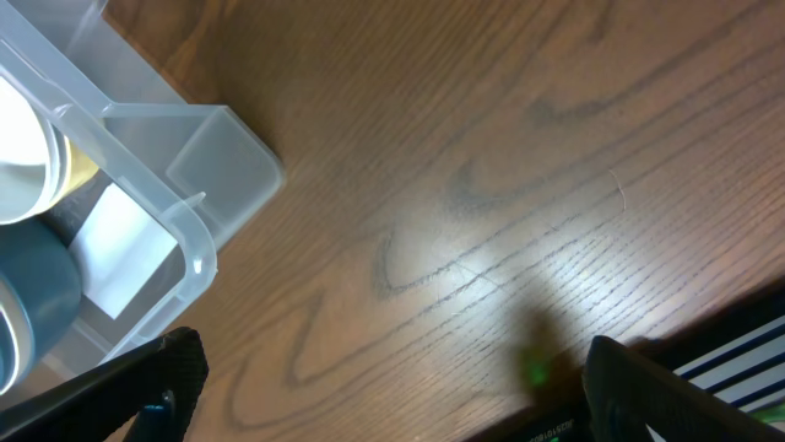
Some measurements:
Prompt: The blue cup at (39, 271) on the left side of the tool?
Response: yes

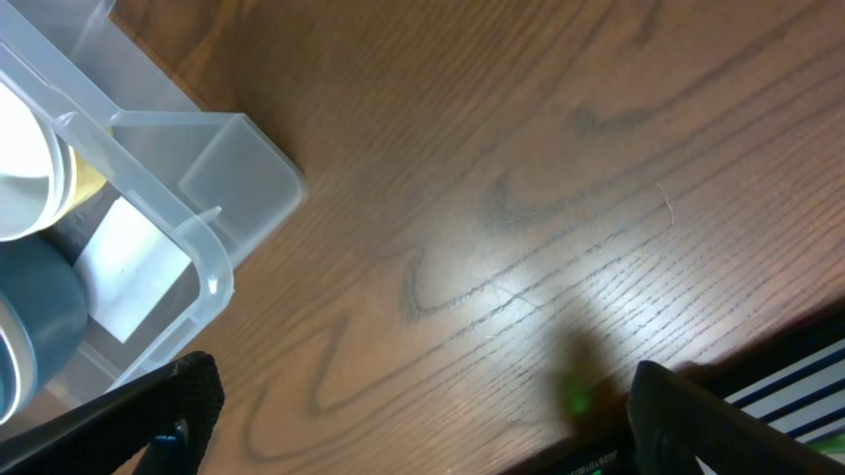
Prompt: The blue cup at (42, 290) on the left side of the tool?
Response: yes

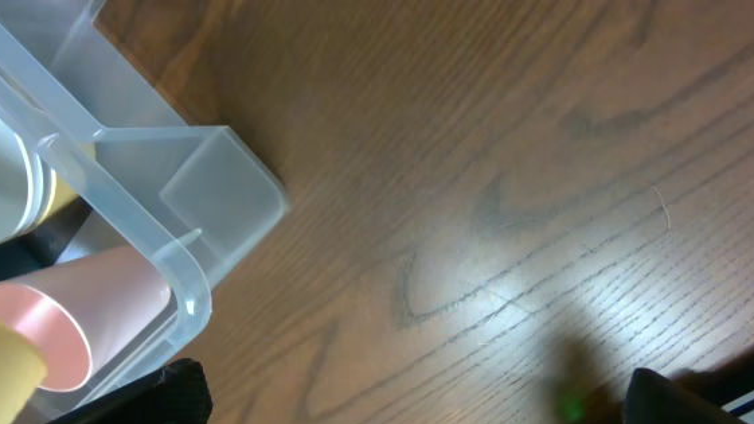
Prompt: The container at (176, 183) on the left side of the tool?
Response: yes

